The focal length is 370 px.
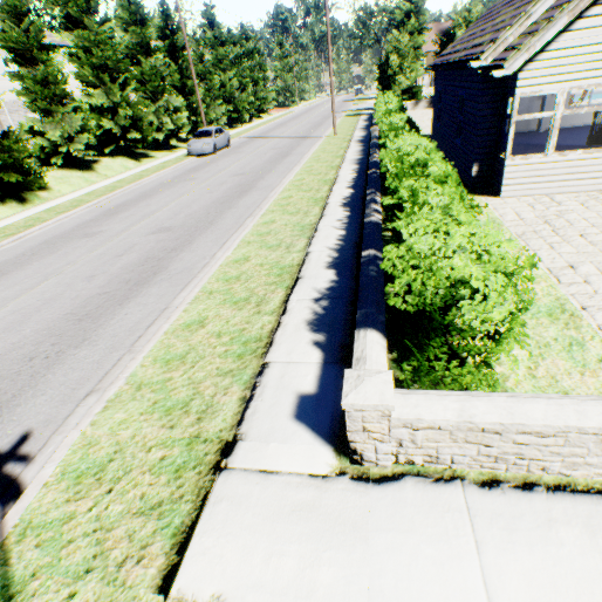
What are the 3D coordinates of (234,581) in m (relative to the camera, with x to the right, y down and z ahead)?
(-0.52, 2.21, 2.91)

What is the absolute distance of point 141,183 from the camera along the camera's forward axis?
2027 cm

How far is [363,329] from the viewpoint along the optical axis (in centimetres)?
443

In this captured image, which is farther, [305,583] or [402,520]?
[402,520]

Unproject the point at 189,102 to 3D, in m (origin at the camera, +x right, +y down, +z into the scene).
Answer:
(-10.14, -17.94, 34.07)

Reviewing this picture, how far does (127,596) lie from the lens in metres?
2.90

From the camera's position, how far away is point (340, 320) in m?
6.00

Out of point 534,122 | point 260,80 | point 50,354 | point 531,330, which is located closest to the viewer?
point 531,330

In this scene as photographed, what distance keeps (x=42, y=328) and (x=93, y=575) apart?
5.52 m

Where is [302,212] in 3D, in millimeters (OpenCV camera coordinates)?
(46, -2677, 11413)

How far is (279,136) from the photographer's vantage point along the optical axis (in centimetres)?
3200

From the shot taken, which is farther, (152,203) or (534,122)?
(534,122)

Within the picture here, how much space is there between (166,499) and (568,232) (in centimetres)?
899

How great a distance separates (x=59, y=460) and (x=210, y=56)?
47943 millimetres

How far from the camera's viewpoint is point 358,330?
14.7 ft

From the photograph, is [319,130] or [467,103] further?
[319,130]

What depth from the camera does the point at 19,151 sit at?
1641cm

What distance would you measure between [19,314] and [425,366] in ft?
27.0

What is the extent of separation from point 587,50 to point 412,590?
1140 centimetres

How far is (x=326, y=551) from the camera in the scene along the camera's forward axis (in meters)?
3.03

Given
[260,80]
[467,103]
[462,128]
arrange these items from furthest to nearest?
[260,80]
[462,128]
[467,103]

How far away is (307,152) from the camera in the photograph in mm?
22338

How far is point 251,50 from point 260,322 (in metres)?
56.9
